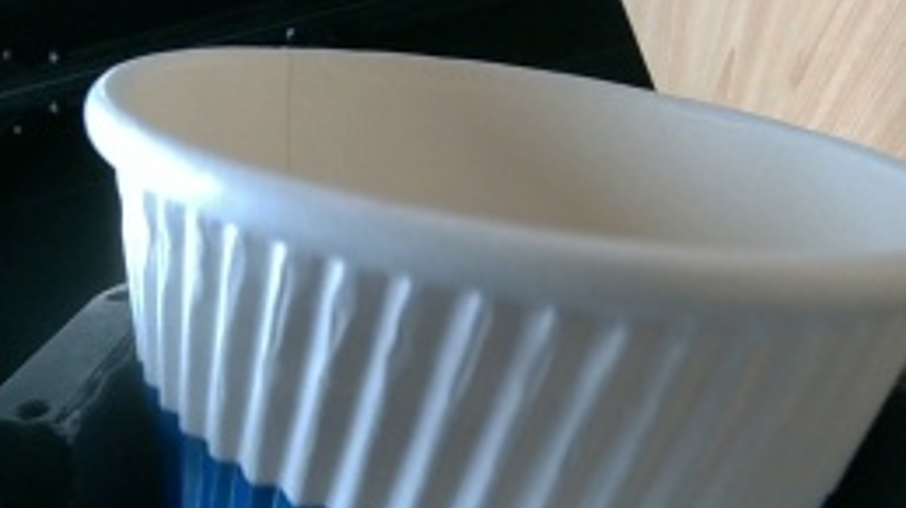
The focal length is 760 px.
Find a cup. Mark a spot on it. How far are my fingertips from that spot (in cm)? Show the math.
Where the fingertips would meet: pixel (467, 320), depth ≈ 11.2 cm
Cup: pixel (491, 436), depth ≈ 5.1 cm
Forward = object depth − fingertip depth = 5.1 − 11.2 = -6.1 cm
Right of the fingertips ≈ -0.3 cm
Down from the fingertips ≈ 0.4 cm
Distance = √(forward² + right² + down²) = √((-6.1)² + (-0.3)² + 0.4²) = 6.1 cm
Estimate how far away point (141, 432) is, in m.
0.078
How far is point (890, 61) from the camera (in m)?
0.250
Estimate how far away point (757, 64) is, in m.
0.354
